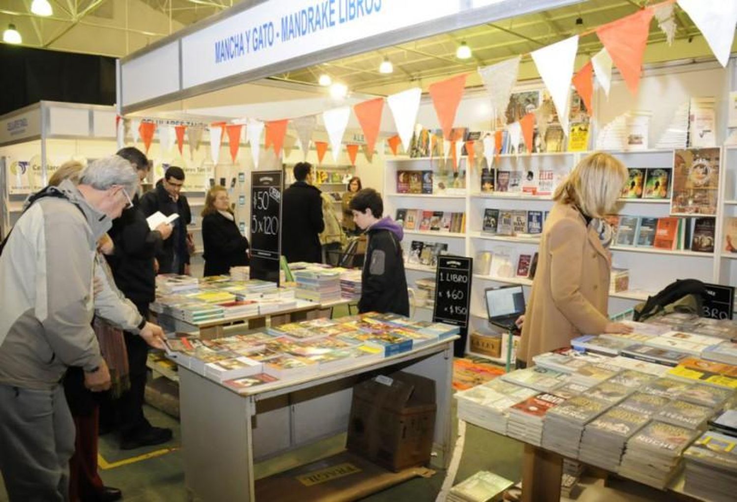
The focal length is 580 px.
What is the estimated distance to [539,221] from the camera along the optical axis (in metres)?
5.25

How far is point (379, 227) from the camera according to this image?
3494 mm

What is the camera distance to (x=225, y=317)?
3580mm

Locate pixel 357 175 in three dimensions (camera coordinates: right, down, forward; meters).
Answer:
(-0.24, -1.71, 13.20)

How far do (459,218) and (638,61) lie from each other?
3.72 meters

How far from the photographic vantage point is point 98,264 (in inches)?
101

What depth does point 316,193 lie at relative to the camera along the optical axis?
593cm

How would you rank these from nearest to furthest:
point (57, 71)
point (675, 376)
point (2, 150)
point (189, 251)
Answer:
point (675, 376) < point (189, 251) < point (2, 150) < point (57, 71)

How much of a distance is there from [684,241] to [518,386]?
3119 millimetres

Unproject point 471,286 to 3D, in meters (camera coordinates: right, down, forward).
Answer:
(0.97, 0.33, 5.48)

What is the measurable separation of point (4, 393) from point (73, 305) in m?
0.42

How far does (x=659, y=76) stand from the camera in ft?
15.2

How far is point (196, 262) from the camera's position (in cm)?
874

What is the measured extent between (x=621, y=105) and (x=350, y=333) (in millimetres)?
3261

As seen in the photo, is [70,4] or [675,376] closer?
[675,376]

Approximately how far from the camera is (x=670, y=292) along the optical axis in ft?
11.2

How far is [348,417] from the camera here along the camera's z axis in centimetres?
363

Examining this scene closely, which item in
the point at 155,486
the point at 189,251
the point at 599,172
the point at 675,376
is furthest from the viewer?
the point at 189,251

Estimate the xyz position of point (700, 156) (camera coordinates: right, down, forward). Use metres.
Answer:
(2.38, -0.67, 4.16)

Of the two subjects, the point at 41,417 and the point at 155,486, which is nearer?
the point at 41,417

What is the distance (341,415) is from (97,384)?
1.70 metres

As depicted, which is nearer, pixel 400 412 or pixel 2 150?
pixel 400 412

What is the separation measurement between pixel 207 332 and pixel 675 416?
2674mm
